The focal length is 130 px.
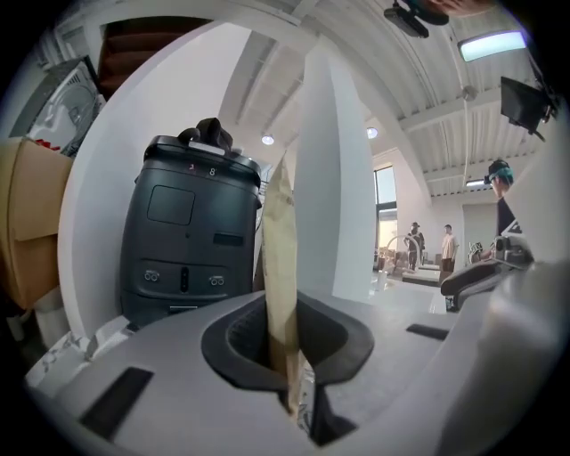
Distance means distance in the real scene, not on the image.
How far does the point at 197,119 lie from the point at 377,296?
223.8 cm

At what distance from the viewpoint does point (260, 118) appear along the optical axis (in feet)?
14.980

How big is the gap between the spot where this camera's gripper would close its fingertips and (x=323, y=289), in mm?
245

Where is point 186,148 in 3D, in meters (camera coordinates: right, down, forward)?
(-0.325, -0.261, 0.351)

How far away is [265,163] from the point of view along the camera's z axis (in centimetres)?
572.3

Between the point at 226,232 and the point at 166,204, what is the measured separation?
0.234 meters

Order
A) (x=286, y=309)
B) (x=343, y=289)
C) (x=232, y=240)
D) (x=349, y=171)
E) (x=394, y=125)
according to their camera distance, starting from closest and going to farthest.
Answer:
(x=286, y=309)
(x=343, y=289)
(x=349, y=171)
(x=232, y=240)
(x=394, y=125)

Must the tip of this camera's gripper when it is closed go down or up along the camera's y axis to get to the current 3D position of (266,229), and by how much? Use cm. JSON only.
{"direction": "up", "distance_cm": 5.2}

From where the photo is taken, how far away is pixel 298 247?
17.32 inches

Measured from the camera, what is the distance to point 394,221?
4197mm

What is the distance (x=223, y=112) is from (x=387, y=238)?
7.977 meters

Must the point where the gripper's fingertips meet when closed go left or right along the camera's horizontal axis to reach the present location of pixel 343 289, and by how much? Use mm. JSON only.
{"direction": "right", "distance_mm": 140}

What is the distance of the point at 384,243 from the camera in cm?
447.8

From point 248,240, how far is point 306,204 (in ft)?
0.920

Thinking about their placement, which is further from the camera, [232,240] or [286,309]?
[232,240]

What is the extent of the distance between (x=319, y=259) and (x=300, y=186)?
0.279m

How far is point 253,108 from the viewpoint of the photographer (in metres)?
4.079

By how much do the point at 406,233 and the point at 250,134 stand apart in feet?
23.642

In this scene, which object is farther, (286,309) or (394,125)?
(394,125)

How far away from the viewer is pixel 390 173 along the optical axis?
433.6cm

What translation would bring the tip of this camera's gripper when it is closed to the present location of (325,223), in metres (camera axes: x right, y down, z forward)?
(0.101, -0.061, 0.237)

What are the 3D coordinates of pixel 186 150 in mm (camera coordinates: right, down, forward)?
(-335, -260, 364)

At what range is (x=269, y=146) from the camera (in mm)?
5530

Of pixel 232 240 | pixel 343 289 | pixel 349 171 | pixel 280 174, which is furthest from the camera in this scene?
pixel 232 240

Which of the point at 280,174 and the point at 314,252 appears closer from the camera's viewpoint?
the point at 280,174

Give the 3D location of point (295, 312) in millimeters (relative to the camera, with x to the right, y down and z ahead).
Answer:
(8, 63, 89)

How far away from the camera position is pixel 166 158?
0.361 meters
